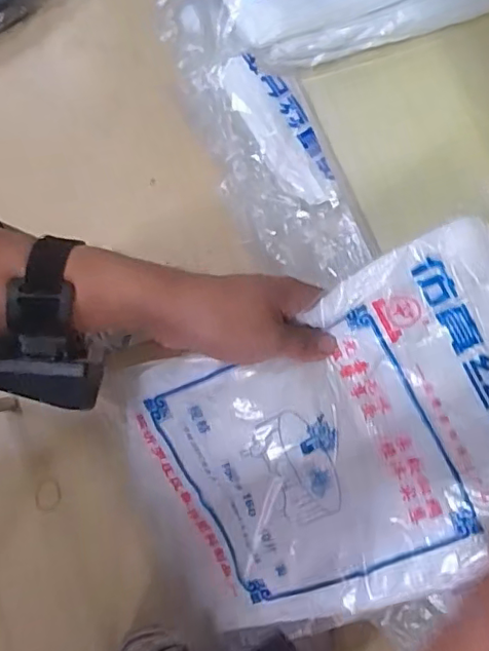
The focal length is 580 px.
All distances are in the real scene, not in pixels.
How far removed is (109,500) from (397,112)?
73.7 centimetres

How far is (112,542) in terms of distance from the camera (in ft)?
3.071

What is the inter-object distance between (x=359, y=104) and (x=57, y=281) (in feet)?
0.909

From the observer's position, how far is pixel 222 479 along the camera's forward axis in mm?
434

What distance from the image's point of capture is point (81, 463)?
3.123 ft

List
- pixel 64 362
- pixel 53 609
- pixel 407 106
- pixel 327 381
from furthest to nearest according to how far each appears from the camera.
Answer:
pixel 53 609 > pixel 407 106 > pixel 327 381 > pixel 64 362

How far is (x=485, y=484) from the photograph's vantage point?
38.7 cm

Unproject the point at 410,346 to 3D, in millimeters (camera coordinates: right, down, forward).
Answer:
(117, 14, 398)

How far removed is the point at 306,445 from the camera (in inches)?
16.23

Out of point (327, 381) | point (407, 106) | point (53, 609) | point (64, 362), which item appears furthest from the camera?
point (53, 609)

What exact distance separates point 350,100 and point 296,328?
202mm

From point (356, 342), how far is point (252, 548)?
6.86 inches

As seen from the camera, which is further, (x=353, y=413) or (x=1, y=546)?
(x=1, y=546)

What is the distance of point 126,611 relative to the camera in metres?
0.902

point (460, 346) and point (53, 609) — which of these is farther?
point (53, 609)

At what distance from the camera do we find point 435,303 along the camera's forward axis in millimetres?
386

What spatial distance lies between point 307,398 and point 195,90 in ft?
1.427

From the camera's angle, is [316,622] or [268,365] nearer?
[268,365]

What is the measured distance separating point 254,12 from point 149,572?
79.2cm

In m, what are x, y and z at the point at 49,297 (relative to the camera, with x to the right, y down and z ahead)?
(-0.111, -0.018, 0.353)

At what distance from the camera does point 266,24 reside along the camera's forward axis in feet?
1.404

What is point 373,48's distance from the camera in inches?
17.64

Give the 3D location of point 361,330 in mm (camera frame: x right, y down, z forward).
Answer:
(83, 3, 403)
